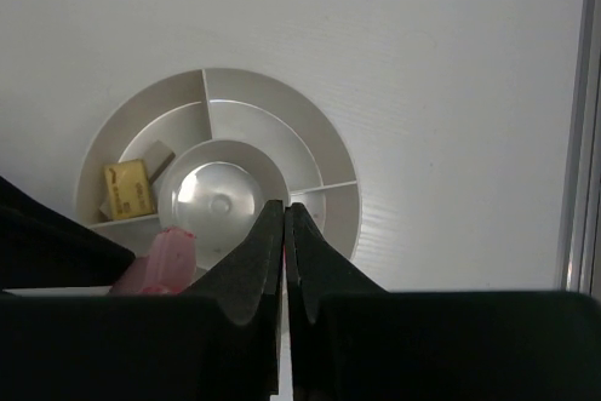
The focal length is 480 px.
State whether the fingertips appear to the right or left of the beige eraser in the image.
Answer:
right
Out of reach or not: with a 5 cm straight-line reach from the fingertips, is the bowl at (259, 98) out of reach? Return a boolean.
Answer:
true
In the image, should the beige eraser move up or down to reach the bowl at (259, 98)?
Answer:
up
Would going 10 cm forward leave the gripper's fingertips short of the beige eraser? Return a boolean.
Answer:
false
